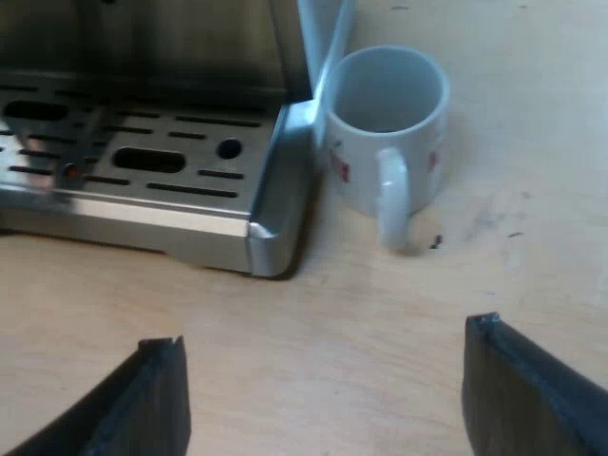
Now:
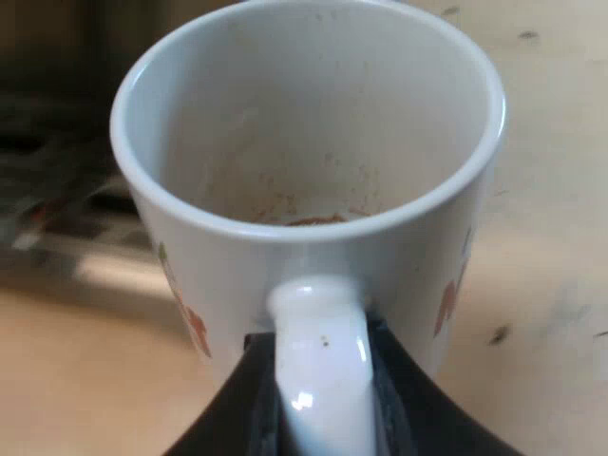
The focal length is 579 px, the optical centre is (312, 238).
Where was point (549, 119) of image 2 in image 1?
[480, 51]
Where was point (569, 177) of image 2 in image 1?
[494, 102]
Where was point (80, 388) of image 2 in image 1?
[120, 301]
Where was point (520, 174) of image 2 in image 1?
[455, 102]
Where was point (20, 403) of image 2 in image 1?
[75, 316]
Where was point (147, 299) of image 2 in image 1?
[165, 229]
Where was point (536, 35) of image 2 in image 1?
out of view
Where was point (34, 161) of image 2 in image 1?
[54, 124]
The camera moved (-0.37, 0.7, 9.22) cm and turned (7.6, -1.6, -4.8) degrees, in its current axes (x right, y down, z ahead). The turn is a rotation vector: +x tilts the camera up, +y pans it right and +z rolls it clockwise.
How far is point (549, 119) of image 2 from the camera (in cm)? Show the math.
In image 1: (480, 51)
Lens distortion: small
Without the rotation = (480, 51) rotated by (-7.6, 1.6, 4.8) degrees = (504, 146)
Shift in x = 504 − 549 = -45 px
Pixels from centre = 504 − 312 = 192 px
Depth = (focal length × move right − pixels from centre × move ahead) ÷ shift = (579 × (-0.37) − 192 × 9.22) ÷ (-45) = (-214.23 − 1770.24) ÷ (-45) = -1984.47 ÷ (-45) = 44.1 cm
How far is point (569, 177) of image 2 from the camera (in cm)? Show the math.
In image 1: (494, 102)
Lens distortion: small
Without the rotation = (494, 102) rotated by (-7.6, 1.6, 4.8) degrees = (516, 196)
Shift in x = 516 − 569 = -53 px
Pixels from centre = 516 − 312 = 204 px
Depth = (focal length × move right − pixels from centre × move ahead) ÷ shift = (579 × (-0.37) − 204 × 9.22) ÷ (-53) = (-214.23 − 1880.88) ÷ (-53) = -2095.11 ÷ (-53) = 39.5 cm
